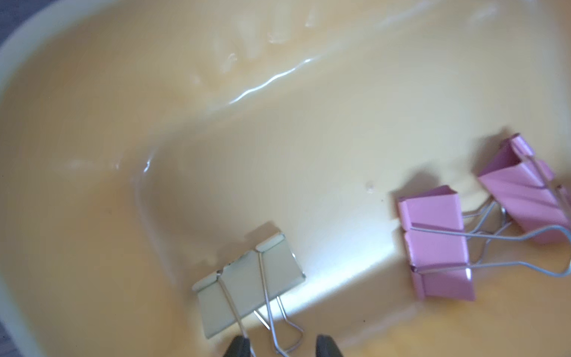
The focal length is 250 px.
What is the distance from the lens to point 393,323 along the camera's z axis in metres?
0.14

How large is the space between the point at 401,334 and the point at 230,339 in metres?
0.09

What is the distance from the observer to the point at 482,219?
0.14 meters

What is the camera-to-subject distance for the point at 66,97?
6.9 cm

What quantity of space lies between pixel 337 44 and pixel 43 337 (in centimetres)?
14.9

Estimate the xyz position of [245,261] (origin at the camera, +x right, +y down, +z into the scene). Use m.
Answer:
(-0.021, 0.041, 0.126)

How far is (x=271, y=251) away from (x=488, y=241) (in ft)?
0.40

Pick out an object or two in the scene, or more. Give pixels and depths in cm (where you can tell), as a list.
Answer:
- storage box [76, 227]
- yellow binder clip [250, 285]: 12.2 cm

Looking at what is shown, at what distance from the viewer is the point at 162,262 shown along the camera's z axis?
120 mm

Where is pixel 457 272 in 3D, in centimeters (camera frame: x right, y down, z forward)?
(8.8, 4.5, 12.8)

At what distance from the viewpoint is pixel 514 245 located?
0.467 ft

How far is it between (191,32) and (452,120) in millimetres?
133

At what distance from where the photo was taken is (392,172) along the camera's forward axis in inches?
5.40

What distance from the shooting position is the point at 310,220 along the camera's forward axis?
0.438 ft

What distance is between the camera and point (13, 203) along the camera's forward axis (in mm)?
63
